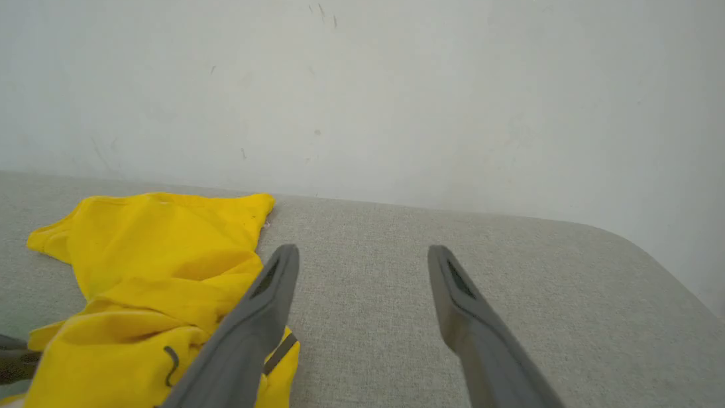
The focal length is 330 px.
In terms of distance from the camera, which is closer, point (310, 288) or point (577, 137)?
point (310, 288)

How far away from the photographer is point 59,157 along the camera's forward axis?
0.586m

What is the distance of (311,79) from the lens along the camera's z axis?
48.4 cm

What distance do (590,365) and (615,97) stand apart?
1.325 feet

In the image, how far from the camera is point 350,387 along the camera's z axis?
0.592ft

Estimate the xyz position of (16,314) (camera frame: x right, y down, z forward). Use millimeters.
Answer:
(-233, 73, 206)

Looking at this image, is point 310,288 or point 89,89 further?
point 89,89

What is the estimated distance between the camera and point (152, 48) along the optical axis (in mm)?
488

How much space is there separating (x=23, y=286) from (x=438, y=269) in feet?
1.002

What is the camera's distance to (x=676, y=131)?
45.8 cm

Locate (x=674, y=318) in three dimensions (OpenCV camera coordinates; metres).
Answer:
(0.270, 0.098, 0.258)

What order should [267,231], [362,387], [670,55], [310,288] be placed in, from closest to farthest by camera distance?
[362,387] < [310,288] < [267,231] < [670,55]

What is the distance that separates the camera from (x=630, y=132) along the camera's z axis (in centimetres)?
46.6

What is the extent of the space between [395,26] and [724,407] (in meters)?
0.487

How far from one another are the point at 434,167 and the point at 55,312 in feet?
1.532

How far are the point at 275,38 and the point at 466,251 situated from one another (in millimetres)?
379

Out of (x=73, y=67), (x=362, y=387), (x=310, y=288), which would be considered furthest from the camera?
(x=73, y=67)

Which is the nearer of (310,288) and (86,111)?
(310,288)

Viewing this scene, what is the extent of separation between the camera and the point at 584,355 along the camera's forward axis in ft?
0.696

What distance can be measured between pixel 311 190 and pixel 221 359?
50.5cm

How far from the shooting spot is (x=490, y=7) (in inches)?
16.69

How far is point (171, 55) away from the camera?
48.9cm

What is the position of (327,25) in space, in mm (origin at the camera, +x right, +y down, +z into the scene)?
(-46, -233, 453)
